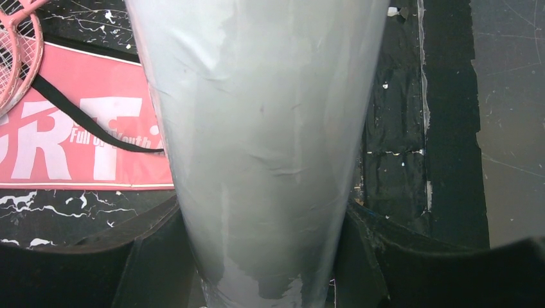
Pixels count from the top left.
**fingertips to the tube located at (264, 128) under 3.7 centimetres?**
no

